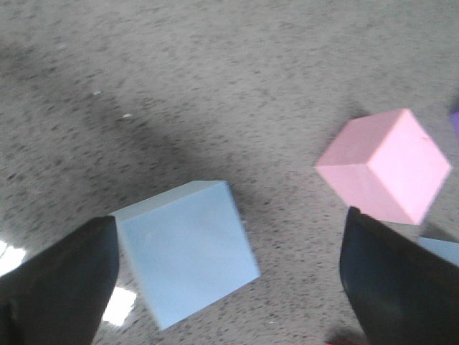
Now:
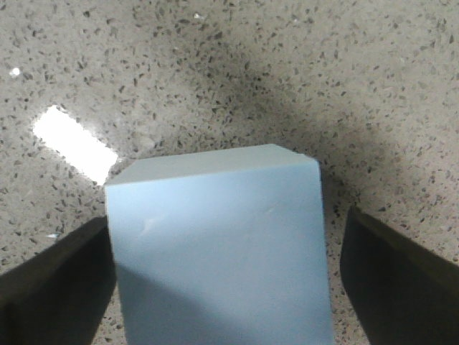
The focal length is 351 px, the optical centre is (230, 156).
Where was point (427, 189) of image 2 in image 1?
[286, 184]
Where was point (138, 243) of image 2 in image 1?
[144, 248]
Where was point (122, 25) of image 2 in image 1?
[81, 130]
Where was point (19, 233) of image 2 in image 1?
hidden
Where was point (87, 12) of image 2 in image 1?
[56, 127]
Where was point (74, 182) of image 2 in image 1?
hidden
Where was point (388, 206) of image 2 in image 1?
[268, 200]
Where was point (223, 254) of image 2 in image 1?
[189, 241]
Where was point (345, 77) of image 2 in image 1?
[224, 131]
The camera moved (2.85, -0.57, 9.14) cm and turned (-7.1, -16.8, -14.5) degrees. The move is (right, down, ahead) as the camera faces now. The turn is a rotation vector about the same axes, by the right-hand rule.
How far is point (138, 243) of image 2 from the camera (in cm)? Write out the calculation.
In image 1: (144, 248)
Lens distortion: small
Corrected for the turn = (144, 248) rotated by (7.1, 16.8, 14.5) degrees = (235, 190)
Shift in x = 235 − 138 = 97 px
Pixels from centre = 235 − 230 = 5 px
Depth = (focal length × move right − pixels from centre × move ahead) / shift = (351 × 2.85 − 5 × 9.14) / 97 = (1000.35 − 45.7) / 97 = 954.65 / 97 = 9.8 cm
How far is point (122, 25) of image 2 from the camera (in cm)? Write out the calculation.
In image 1: (81, 130)
Lens distortion: small
Corrected for the turn = (81, 130) rotated by (7.1, 16.8, 14.5) degrees = (205, 67)
Shift in x = 205 − 122 = 83 px
Pixels from centre = 205 − 230 = -25 px
Depth = (focal length × move right − pixels from centre × move ahead) / shift = (351 × 2.85 − (-25) × 9.14) / 83 = (1000.35 − (-228.5)) / 83 = 1228.85 / 83 = 14.8 cm
